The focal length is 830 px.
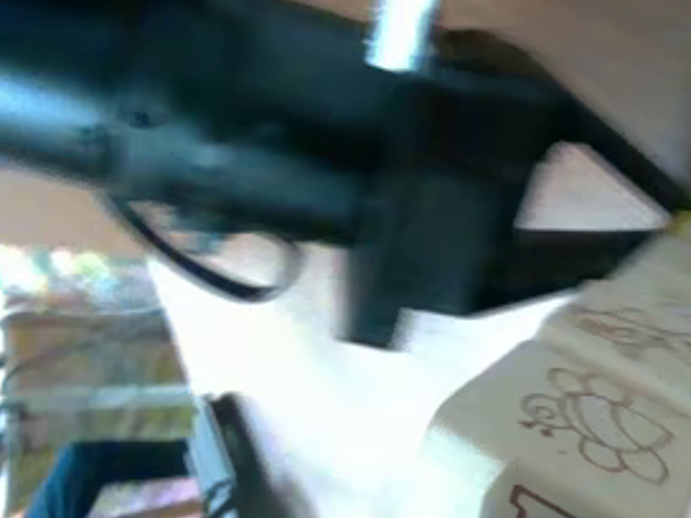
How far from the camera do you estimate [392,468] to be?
38.6cm

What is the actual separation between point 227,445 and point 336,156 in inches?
15.97

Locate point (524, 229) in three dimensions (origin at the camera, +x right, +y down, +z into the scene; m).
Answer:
(0.048, -0.008, 0.213)

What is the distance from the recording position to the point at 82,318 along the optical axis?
2317 millimetres

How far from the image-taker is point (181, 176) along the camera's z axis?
19.2 cm

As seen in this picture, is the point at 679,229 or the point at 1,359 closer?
the point at 679,229

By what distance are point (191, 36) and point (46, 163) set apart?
44mm

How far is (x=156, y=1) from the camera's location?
185 millimetres

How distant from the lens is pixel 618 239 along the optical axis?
0.21 metres

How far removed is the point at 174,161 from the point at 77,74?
0.03 m

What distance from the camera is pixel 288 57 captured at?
0.610ft

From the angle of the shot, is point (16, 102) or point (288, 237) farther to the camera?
point (288, 237)

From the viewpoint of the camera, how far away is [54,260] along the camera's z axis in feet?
7.89

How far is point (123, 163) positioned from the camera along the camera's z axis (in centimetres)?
19.2

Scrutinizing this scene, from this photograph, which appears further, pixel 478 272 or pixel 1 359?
pixel 1 359

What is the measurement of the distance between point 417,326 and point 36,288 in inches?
85.37

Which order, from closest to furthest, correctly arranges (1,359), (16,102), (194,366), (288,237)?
(16,102), (288,237), (194,366), (1,359)

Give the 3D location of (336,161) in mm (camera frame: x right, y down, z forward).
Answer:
(-1, -22, 189)

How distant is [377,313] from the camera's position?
0.595 ft

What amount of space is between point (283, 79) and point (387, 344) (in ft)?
0.20

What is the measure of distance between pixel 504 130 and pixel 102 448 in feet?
5.94

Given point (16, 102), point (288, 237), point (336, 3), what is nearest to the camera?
point (16, 102)

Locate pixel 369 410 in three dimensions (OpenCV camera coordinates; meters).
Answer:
(0.014, 0.075, 0.411)
